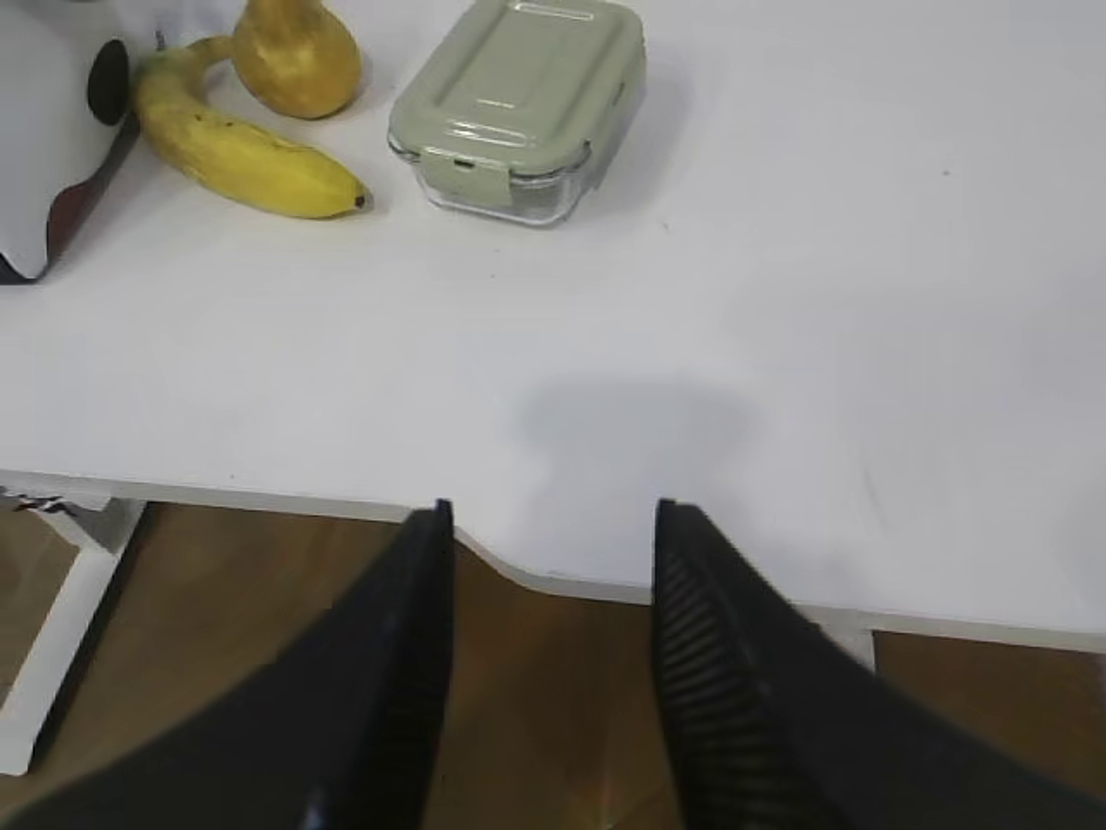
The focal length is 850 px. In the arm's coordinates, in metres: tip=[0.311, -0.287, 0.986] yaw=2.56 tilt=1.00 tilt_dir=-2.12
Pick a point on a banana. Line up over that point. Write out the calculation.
Banana: at (235, 144)
Where the gripper would land: (573, 779)
Error right in the picture ≈ -0.166 m
Error up in the picture ≈ 0.306 m
Picture right, in the arm's axes = (cos(yaw), sin(yaw)) = (cos(2.56), sin(2.56)) = (-0.836, 0.549)
Picture up, in the arm's axes = (-sin(yaw), cos(yaw)) = (-0.549, -0.836)
Move = error right × picture right + error up × picture up = -0.166 × (-0.836, 0.549) + 0.306 × (-0.549, -0.836) = (-0.029, -0.347) m
Goal = tip + move = (0.311, -0.287) + (-0.029, -0.347) = (0.282, -0.634) m
Distance to move = √((-0.029)² + (-0.347)²) = 0.348 m
Lined up before moving (within 0.02 m)? 0.348 ≥ 0.02, so no
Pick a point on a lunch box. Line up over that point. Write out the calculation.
Lunch box: at (519, 104)
Where the gripper would land: (573, 779)
Error right in the picture ≈ -0.016 m
Error up in the picture ≈ 0.296 m
Picture right, in the arm's axes = (cos(yaw), sin(yaw)) = (cos(2.56), sin(2.56)) = (-0.836, 0.549)
Picture up, in the arm's axes = (-sin(yaw), cos(yaw)) = (-0.549, -0.836)
Move = error right × picture right + error up × picture up = -0.016 × (-0.836, 0.549) + 0.296 × (-0.549, -0.836) = (-0.149, -0.256) m
Goal = tip + move = (0.311, -0.287) + (-0.149, -0.256) = (0.162, -0.543) m
Distance to move = √((-0.149)² + (-0.256)²) = 0.296 m
Lined up before moving (within 0.02 m)? 0.296 ≥ 0.02, so no
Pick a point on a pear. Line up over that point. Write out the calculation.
Pear: at (298, 52)
Where the gripper would land: (573, 779)
Error right in the picture ≈ -0.140 m
Error up in the picture ≈ 0.370 m
Picture right, in the arm's axes = (cos(yaw), sin(yaw)) = (cos(2.56), sin(2.56)) = (-0.836, 0.549)
Picture up, in the arm's axes = (-sin(yaw), cos(yaw)) = (-0.549, -0.836)
Move = error right × picture right + error up × picture up = -0.140 × (-0.836, 0.549) + 0.370 × (-0.549, -0.836) = (-0.086, -0.386) m
Goal = tip + move = (0.311, -0.287) + (-0.086, -0.386) = (0.225, -0.673) m
Distance to move = √((-0.086)² + (-0.386)²) = 0.395 m
Lined up before moving (within 0.02 m)? 0.395 ≥ 0.02, so no
